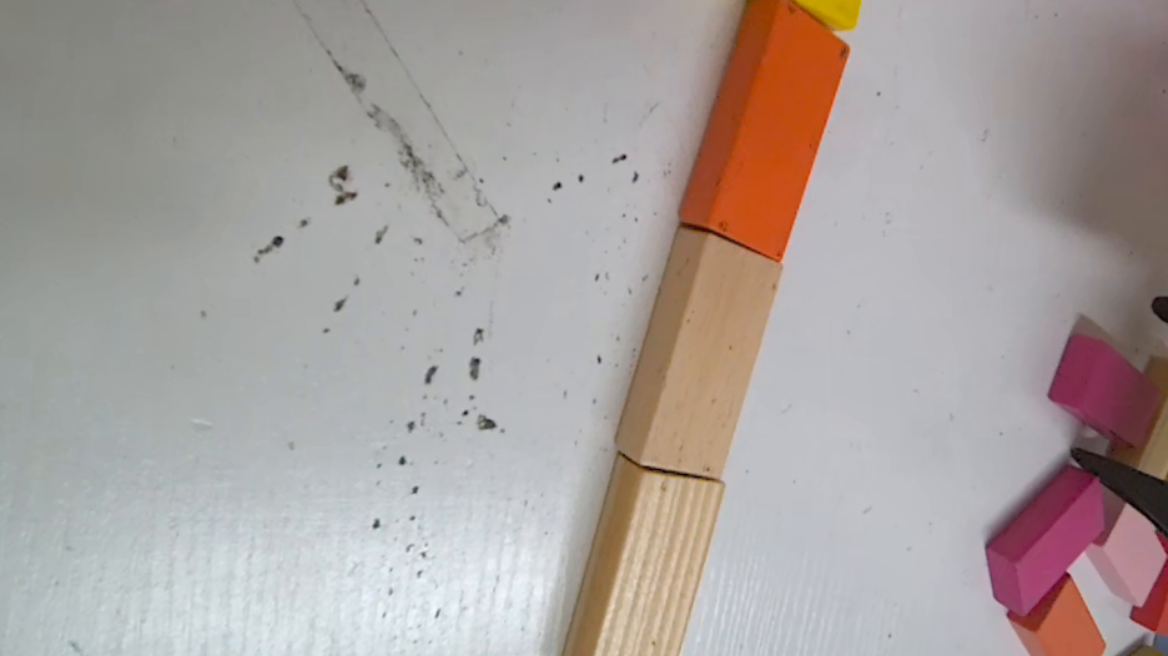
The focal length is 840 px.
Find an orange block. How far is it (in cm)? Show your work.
Location: (783, 76)
Endpoints: (729, 238), (805, 12)
Size in pixels = sqrt((805 - 729)**2 + (238 - 12)**2) = 238 px
Physical size ~ 6.0 cm
Distance = focal length * physical size / size in pixels = 840 * 6.0 / 238 = 21.2 cm
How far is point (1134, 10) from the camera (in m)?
0.336
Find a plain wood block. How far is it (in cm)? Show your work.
Location: (716, 294)
Endpoints: (664, 470), (732, 242)
Size in pixels = sqrt((732 - 664)**2 + (470 - 242)**2) = 238 px
Physical size ~ 5.9 cm
Distance = focal length * physical size / size in pixels = 840 * 5.9 / 238 = 20.8 cm
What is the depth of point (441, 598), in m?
0.205
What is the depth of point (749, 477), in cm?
25.8
